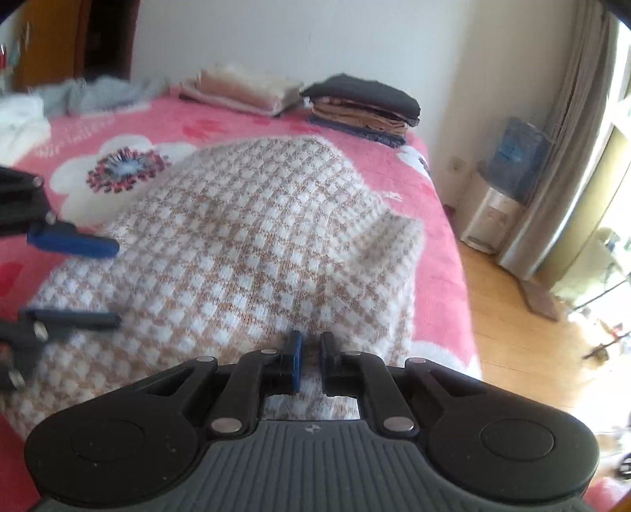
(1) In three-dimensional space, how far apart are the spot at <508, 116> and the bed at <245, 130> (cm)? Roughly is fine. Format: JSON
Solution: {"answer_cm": 143}
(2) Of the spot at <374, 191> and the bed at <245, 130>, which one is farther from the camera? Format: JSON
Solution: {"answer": "bed at <245, 130>"}
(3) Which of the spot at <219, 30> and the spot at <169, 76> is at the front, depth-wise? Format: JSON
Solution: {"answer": "spot at <219, 30>"}
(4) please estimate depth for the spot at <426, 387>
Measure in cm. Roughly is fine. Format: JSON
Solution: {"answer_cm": 7}
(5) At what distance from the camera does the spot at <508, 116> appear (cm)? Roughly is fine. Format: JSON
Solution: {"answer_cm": 114}
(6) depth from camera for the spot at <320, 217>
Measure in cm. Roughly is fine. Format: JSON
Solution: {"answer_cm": 15}
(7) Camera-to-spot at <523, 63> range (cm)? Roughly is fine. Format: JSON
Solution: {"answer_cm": 92}
